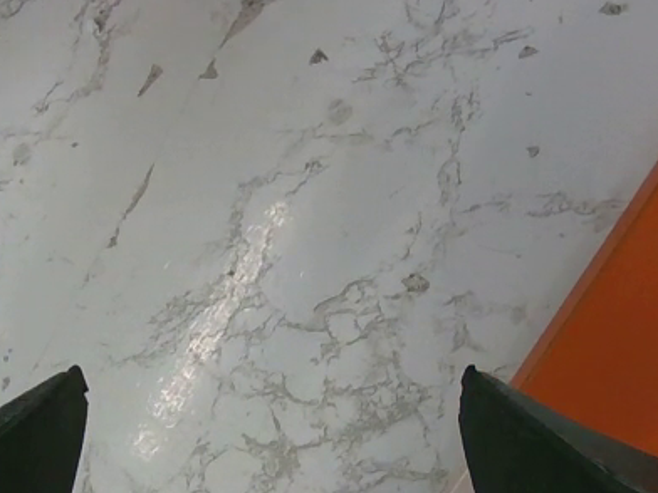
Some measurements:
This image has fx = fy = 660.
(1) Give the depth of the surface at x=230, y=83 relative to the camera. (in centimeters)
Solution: 36.0
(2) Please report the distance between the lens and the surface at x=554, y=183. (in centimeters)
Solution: 31.7
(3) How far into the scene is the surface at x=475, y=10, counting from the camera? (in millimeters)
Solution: 334
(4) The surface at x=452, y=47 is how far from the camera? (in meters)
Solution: 0.334
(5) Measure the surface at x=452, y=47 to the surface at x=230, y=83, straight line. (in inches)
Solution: 4.6
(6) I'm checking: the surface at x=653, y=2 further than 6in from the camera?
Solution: Yes.
